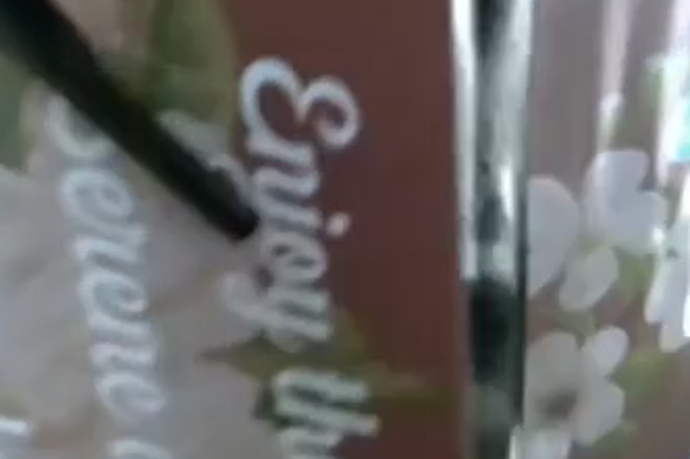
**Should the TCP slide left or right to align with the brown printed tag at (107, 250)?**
left

